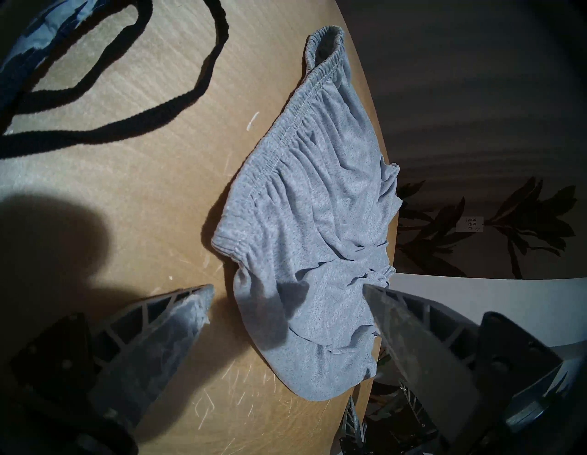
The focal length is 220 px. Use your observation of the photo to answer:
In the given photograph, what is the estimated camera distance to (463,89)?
69.4 cm

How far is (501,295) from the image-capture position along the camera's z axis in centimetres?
54.7

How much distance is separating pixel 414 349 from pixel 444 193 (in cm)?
140.0

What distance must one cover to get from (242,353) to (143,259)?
0.088 metres

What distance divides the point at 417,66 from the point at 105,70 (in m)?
0.972

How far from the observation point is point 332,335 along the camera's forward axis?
0.239 metres

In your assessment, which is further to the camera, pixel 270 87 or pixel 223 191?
pixel 270 87

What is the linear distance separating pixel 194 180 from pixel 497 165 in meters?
1.335

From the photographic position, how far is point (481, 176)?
986mm

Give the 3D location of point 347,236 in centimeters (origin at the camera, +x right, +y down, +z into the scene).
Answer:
(6.8, 1.3, 26.0)

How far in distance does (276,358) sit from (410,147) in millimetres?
1134

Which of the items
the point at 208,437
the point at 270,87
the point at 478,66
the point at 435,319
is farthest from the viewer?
the point at 478,66

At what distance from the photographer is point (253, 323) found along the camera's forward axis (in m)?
0.127

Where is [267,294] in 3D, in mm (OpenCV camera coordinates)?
(-12, 36, 117)

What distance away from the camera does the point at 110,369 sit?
0.156 ft

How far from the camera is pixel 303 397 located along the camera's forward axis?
0.192m

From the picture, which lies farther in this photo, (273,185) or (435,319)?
(273,185)

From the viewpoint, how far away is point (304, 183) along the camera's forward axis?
6.60 inches

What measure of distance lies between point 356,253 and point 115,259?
25.3cm

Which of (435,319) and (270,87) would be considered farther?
(270,87)

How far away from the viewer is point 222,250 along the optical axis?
4.21 inches

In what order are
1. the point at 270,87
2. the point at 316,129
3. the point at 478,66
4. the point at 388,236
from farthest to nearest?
the point at 478,66 > the point at 388,236 > the point at 316,129 > the point at 270,87

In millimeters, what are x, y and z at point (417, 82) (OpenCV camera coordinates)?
(484, -540, 747)
